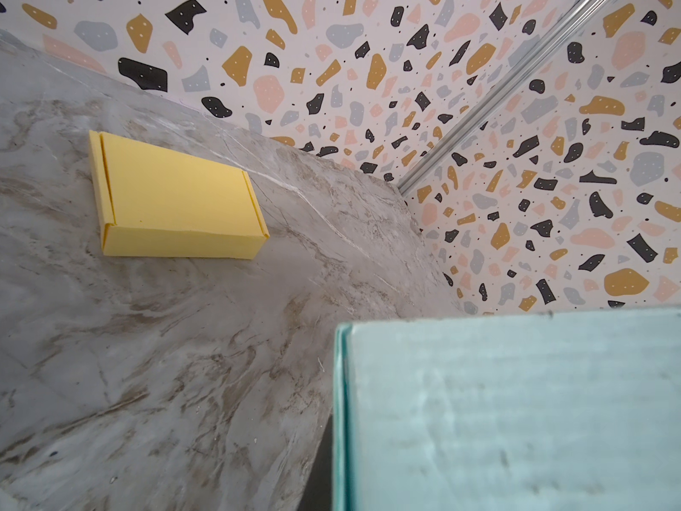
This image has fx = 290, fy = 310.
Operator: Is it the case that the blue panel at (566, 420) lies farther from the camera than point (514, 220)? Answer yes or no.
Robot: No.
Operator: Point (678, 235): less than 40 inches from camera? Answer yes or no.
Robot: Yes.
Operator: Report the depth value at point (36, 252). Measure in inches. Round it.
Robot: About 9 inches.
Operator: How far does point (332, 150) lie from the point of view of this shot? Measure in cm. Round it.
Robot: About 68 centimeters.
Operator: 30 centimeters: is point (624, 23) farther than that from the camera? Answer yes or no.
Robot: Yes.
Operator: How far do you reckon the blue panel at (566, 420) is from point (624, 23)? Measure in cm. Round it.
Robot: About 90 centimeters.
